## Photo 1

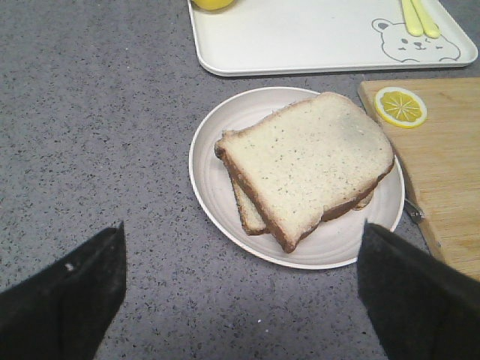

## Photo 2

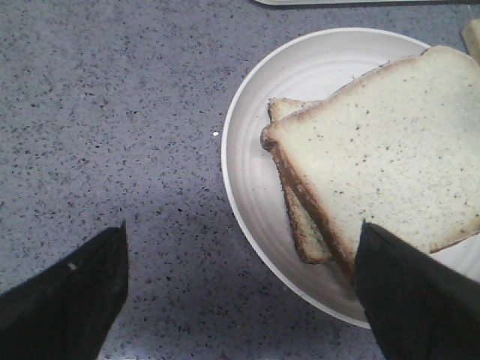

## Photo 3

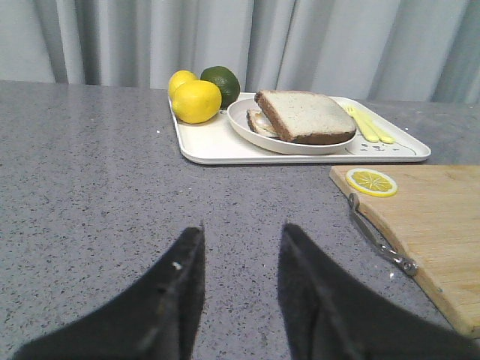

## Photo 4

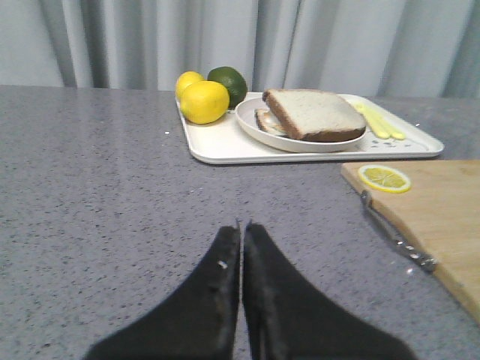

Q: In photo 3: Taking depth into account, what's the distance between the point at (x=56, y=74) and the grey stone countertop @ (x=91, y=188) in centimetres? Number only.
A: 38.6
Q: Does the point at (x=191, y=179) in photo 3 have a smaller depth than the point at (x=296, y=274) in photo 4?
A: no
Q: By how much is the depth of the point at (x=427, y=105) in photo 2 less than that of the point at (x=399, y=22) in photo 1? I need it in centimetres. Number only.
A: 31.2
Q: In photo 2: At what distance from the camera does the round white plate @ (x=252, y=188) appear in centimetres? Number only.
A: 23.4
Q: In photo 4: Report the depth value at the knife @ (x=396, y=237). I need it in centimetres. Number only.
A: 34.8
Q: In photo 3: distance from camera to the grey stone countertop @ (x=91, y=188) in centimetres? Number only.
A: 38.3
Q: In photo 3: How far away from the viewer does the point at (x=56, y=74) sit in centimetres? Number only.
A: 67.1
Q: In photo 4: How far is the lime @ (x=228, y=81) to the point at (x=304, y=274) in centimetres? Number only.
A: 38.3
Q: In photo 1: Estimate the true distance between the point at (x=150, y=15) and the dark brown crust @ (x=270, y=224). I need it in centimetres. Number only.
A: 33.3
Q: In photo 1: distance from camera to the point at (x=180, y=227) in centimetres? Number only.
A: 31.6
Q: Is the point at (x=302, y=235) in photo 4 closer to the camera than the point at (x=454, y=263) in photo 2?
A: no
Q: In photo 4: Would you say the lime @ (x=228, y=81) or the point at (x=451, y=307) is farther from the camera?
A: lime @ (x=228, y=81)
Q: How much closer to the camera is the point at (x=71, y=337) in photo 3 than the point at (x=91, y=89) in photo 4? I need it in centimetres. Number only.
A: 60.4
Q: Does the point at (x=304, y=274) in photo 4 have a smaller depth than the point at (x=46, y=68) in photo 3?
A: yes
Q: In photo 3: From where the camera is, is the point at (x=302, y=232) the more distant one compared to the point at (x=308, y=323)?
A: yes
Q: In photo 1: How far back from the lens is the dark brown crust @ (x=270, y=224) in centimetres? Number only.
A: 28.9
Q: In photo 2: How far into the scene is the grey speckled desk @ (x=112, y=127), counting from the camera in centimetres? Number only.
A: 24.7
